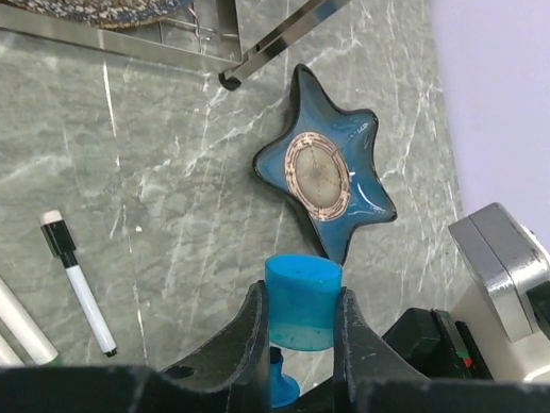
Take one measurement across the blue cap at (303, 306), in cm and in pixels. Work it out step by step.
Physical size ≈ 3.2 cm
Opposite edges: (303, 255), (303, 351)
Apparent size = 351 − 255 = 96 px
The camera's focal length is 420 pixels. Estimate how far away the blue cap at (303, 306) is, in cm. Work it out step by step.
Distance = focal length × physical size ÷ apparent size = 420 × 3.2 ÷ 96 = 14.0 cm
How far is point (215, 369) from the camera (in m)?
0.078
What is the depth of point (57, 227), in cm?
28.6
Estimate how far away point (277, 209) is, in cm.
44.6
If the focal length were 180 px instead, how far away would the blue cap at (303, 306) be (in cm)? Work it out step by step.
Distance = focal length × physical size ÷ apparent size = 180 × 3.2 ÷ 96 = 6.0 cm
